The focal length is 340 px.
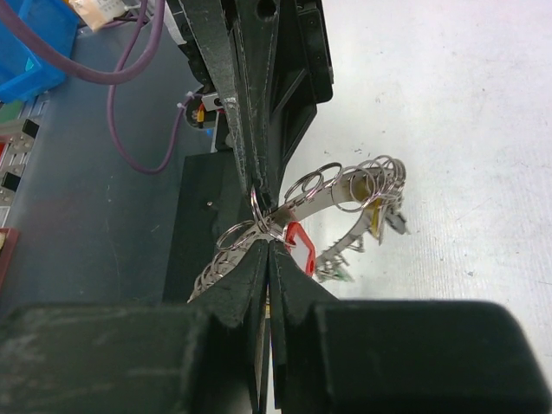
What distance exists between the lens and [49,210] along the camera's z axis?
60.1 cm

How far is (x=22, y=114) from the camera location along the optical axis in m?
0.741

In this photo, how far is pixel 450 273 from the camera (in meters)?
0.370

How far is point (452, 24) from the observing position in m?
0.487

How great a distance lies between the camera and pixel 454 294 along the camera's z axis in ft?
1.184

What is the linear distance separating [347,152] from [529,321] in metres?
0.274

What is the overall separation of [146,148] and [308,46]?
1.560 ft

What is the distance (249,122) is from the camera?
0.470 feet

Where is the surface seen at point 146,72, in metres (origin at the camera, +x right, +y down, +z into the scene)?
(-0.254, -0.263, 0.659)

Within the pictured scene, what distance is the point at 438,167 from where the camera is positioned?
0.417 meters

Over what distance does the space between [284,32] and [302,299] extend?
0.135m

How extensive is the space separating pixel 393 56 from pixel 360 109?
0.328 feet

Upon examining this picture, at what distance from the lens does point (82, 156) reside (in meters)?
0.627

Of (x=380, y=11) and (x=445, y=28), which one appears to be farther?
(x=380, y=11)

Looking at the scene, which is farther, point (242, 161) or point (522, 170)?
point (522, 170)

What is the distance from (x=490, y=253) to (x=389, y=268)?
0.106m

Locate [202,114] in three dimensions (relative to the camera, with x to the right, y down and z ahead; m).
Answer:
(-0.119, -0.150, 0.552)

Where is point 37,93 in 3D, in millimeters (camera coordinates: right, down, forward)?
(-518, -246, 730)

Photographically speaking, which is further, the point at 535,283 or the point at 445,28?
the point at 445,28

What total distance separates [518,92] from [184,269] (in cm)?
48.9

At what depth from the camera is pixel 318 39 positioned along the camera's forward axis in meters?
0.172

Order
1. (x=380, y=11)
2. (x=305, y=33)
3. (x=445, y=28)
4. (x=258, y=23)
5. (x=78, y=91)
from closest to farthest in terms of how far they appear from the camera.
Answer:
(x=258, y=23) < (x=305, y=33) < (x=445, y=28) < (x=380, y=11) < (x=78, y=91)

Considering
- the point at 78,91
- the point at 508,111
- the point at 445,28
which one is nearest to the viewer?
the point at 508,111
